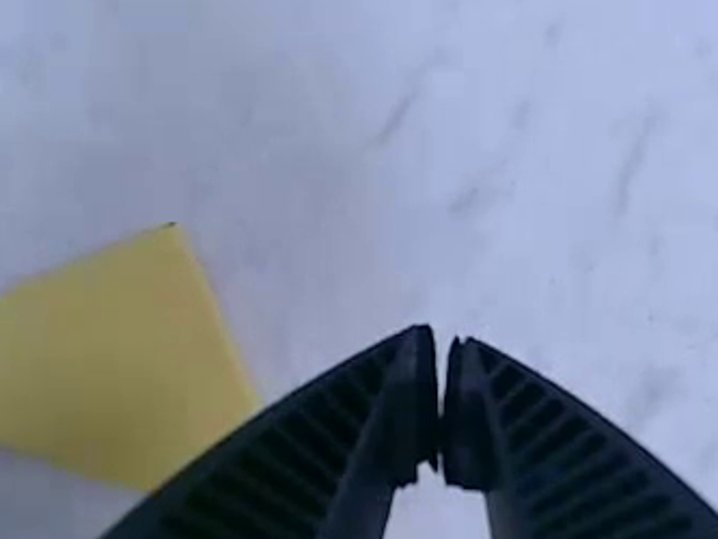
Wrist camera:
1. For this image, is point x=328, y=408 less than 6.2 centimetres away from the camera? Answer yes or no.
No
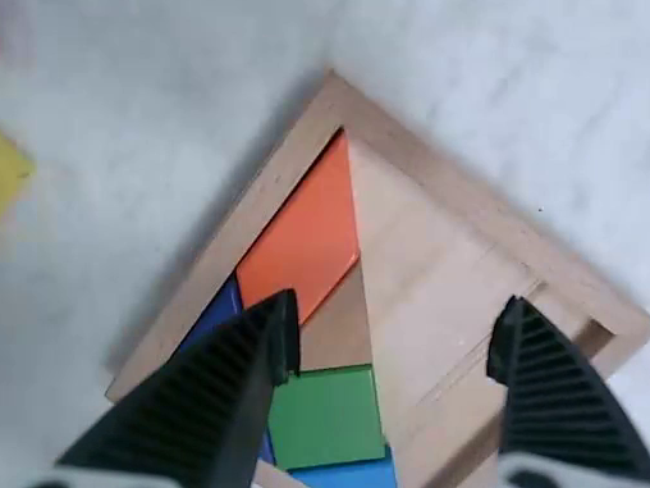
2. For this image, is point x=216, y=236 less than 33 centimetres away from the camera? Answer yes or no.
Yes
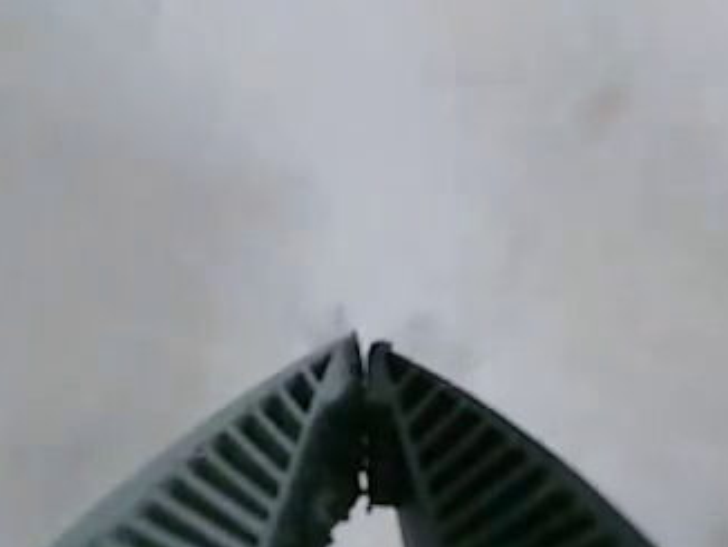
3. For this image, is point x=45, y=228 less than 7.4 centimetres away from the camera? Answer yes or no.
No
